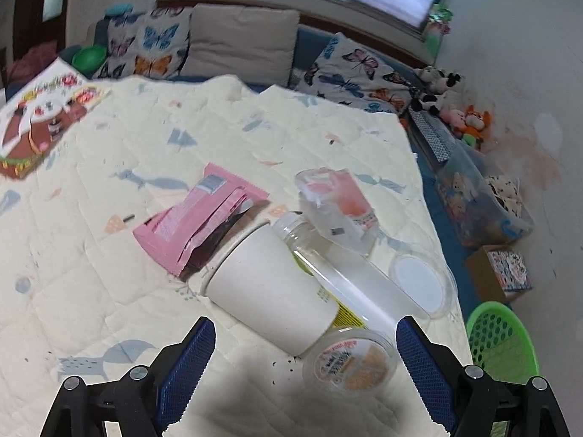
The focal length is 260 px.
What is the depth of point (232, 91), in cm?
39.9
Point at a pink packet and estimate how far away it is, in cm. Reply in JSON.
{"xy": [166, 235], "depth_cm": 19.5}
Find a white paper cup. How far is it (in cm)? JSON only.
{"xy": [260, 283], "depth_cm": 16.6}
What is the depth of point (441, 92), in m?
1.188
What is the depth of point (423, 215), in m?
0.369
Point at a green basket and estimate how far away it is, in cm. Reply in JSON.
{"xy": [501, 345], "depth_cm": 40.0}
